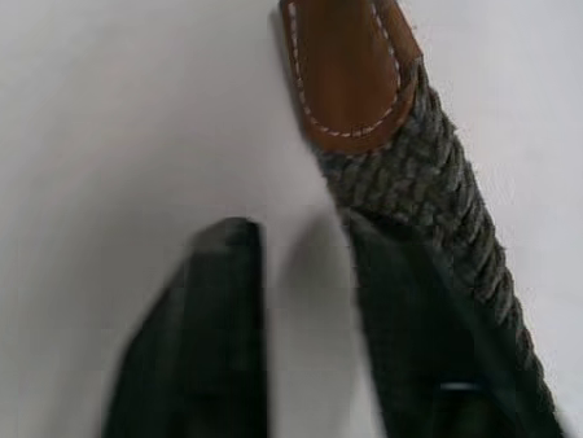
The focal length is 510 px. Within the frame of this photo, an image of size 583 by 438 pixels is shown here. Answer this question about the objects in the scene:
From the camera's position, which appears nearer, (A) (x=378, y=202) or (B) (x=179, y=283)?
(B) (x=179, y=283)

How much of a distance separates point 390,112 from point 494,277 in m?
0.037

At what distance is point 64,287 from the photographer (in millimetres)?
103

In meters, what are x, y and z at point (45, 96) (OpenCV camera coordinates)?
(-0.056, -0.028, 0.110)

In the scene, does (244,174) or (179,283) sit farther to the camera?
(244,174)

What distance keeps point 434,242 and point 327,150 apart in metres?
0.030

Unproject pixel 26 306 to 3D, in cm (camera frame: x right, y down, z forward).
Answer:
(-5.4, 1.8, 10.2)

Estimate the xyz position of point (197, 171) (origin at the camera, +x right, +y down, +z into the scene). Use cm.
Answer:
(-2.1, -1.0, 11.1)

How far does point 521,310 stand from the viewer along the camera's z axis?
0.099 meters

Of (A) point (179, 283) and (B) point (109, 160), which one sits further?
(B) point (109, 160)

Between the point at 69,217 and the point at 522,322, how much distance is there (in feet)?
0.308

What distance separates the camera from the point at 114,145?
110 mm

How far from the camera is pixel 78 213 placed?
0.107 meters

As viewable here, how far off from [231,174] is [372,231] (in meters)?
0.040

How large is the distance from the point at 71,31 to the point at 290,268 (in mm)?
74

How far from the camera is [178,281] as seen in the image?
73mm

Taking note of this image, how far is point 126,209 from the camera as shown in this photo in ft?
0.354

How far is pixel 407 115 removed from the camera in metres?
0.098

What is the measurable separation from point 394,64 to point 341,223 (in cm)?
3.6

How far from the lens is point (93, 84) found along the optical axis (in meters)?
0.111

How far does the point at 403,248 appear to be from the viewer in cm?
7.5
